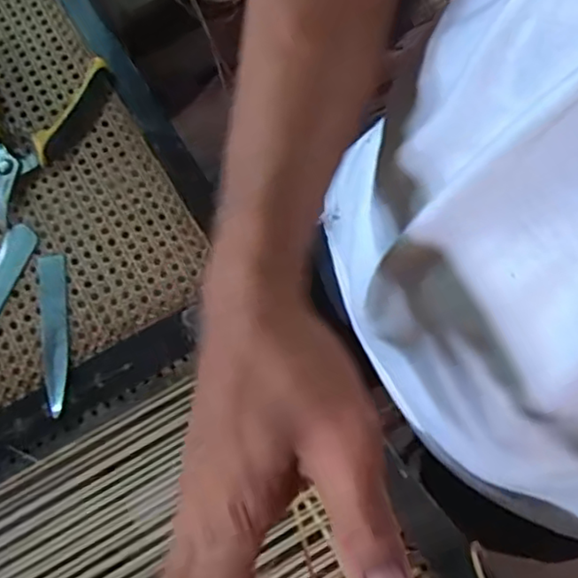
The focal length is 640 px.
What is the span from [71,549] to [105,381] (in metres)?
0.130

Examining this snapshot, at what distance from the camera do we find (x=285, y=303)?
26.8cm

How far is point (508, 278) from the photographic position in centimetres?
27.6

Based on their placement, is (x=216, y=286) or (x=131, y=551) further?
(x=131, y=551)

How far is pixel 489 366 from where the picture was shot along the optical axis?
0.311 metres

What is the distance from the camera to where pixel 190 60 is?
132.5 centimetres

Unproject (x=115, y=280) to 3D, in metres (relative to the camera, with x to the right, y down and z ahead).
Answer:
(-0.157, -0.008, 0.575)

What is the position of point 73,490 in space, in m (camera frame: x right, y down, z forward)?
(-0.172, 0.159, 0.515)

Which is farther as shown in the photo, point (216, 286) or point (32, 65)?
point (32, 65)

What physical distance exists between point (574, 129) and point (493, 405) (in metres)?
0.158

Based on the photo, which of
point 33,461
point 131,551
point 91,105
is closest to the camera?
point 131,551

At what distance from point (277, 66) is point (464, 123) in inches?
3.60

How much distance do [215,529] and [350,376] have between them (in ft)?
0.257

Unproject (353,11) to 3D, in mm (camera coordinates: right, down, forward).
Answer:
(33, -142, 322)

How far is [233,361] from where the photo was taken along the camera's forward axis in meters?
0.258

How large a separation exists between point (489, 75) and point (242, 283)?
12.3cm

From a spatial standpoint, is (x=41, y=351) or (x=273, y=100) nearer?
(x=273, y=100)

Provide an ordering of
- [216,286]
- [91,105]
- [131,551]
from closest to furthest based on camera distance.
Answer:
[216,286], [131,551], [91,105]

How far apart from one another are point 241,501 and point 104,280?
0.368 m

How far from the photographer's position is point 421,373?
0.395 metres

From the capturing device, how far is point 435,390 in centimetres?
39.5

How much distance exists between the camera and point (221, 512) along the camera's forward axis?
0.822 feet

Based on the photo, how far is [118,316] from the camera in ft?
1.855
